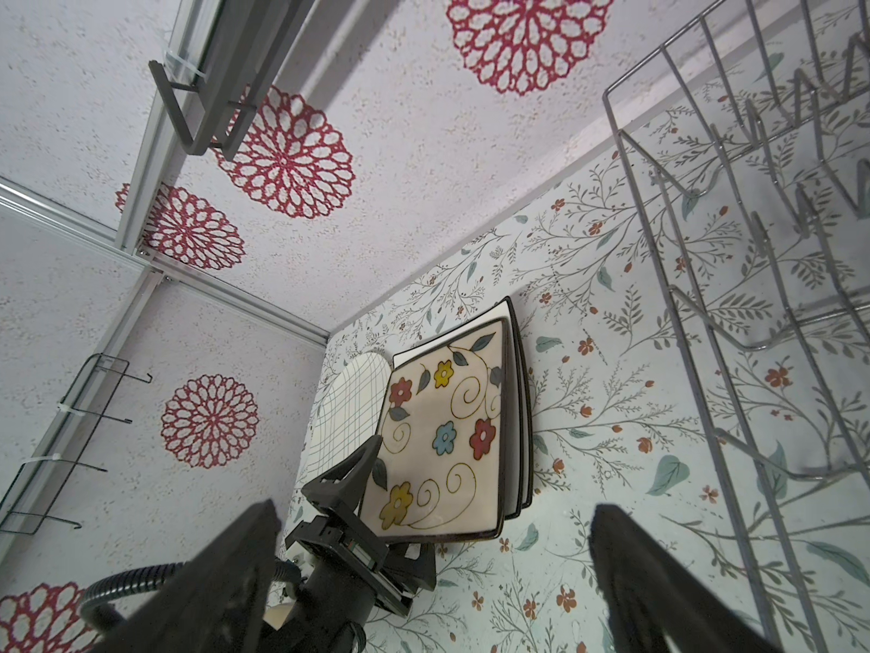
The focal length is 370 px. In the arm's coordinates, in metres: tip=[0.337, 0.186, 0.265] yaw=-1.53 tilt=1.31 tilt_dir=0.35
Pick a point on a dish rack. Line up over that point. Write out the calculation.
Dish rack: at (869, 50)
Where the gripper would land: (740, 591)
Error right in the picture ≈ 0.232 m
Error up in the picture ≈ 0.298 m
Picture right, in the arm's axes = (cos(yaw), sin(yaw)) = (cos(-1.53), sin(-1.53)) = (0.041, -0.999)
Picture up, in the arm's axes = (-sin(yaw), cos(yaw)) = (0.999, 0.041)
Move = error right × picture right + error up × picture up = 0.232 × (0.041, -0.999) + 0.298 × (0.999, 0.041) = (0.307, -0.220) m
Goal = tip + move = (0.337, 0.186) + (0.307, -0.220) = (0.644, -0.034) m
Length of the move = √(0.307² + (-0.220)²) = 0.378 m
Already lined up (within 0.02 m)? 0.378 ≥ 0.02, so no
